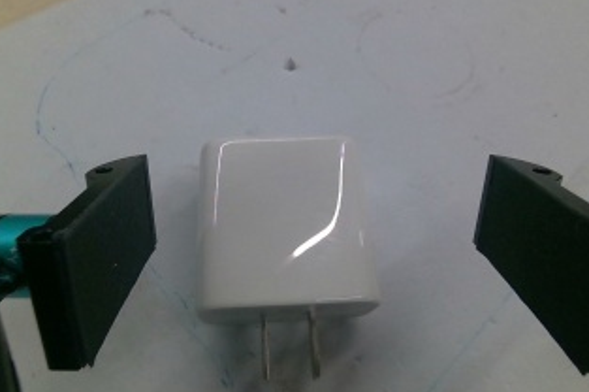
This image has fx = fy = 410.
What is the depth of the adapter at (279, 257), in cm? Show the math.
Physical span: about 4.5 cm
Edge pixels: (202, 260), (372, 255)
Apparent span = sqrt((372 - 202)^2 + (260 - 255)^2) = 170 px
Depth = focal length * physical span / apparent span = 410 * 4.5 / 170 = 10.9 cm
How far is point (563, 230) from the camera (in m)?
0.076
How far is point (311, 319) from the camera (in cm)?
10.8
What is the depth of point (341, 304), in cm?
10.4
